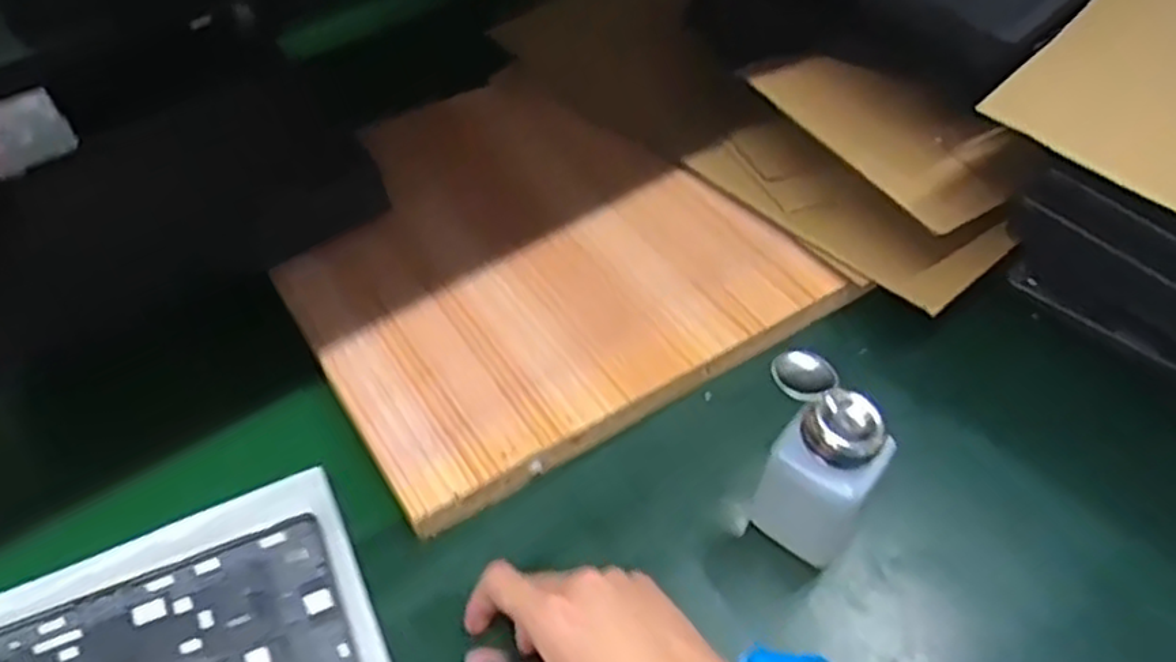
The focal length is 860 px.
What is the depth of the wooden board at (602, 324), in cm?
62.9
